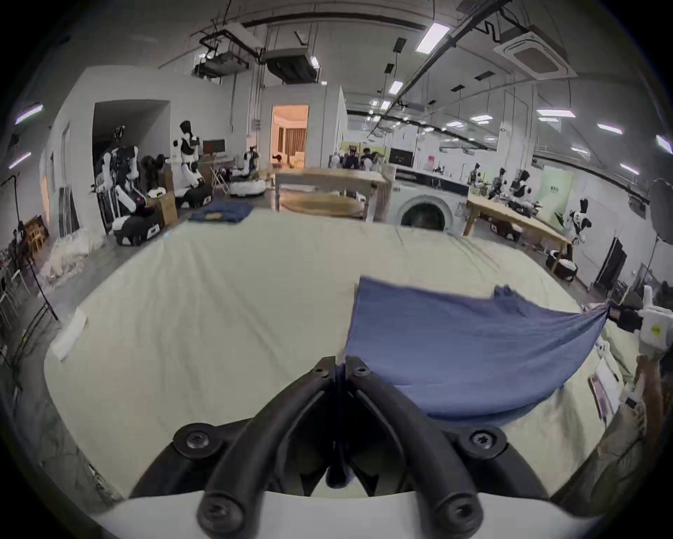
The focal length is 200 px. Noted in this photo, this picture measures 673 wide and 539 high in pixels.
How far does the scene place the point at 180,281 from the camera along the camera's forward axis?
404mm

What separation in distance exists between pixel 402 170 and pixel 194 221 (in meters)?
1.229

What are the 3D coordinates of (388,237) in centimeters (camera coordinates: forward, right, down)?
(79.4, 21.2, -13.3)

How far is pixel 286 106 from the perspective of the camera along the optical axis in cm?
464.4

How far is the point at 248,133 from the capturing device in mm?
4370

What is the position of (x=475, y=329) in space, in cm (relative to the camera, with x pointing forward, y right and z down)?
(36.7, 31.2, 13.3)

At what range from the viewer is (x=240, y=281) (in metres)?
0.444

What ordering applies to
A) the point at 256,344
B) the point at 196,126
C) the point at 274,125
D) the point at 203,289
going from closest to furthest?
the point at 256,344, the point at 203,289, the point at 196,126, the point at 274,125

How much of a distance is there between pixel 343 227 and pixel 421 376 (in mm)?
678

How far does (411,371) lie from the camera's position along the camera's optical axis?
28.6 centimetres

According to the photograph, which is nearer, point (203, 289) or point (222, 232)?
point (203, 289)

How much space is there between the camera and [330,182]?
131.2cm

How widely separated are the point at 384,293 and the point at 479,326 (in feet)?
0.797

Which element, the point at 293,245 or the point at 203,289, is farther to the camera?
the point at 293,245

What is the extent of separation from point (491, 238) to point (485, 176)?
375.6 centimetres

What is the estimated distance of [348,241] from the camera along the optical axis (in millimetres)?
709

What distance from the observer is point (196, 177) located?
8.500 feet

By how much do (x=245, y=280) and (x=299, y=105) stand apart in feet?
21.014

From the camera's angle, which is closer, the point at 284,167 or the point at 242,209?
the point at 242,209

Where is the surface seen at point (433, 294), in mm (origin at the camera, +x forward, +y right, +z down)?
(463, 244, 62)

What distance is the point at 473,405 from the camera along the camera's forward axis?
8.46 inches

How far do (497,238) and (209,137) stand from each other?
709.7 cm

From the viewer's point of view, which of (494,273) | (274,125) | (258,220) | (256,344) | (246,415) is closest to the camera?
(246,415)
